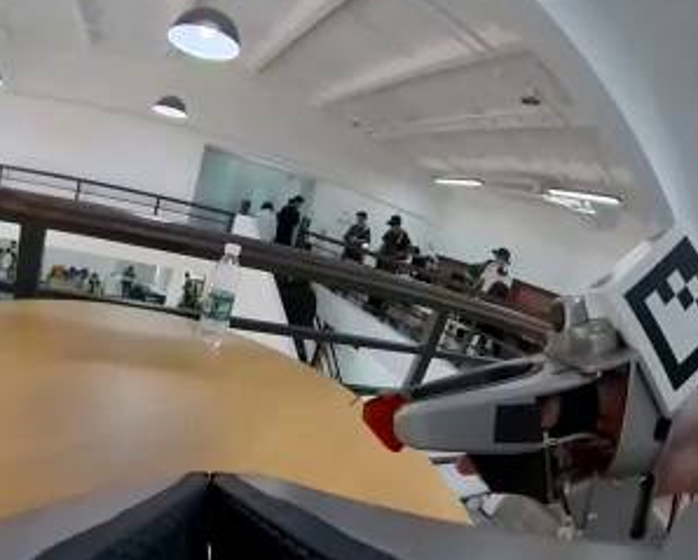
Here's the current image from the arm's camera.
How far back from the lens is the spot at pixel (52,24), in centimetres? 360.8 cm.
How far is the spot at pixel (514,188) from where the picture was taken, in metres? 8.145 m.
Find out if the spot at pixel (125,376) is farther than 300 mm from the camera Yes.
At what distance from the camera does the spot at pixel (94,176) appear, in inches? 204.9 in.
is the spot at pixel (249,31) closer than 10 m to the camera Yes.
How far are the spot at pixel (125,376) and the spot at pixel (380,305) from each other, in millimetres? 5487 mm.
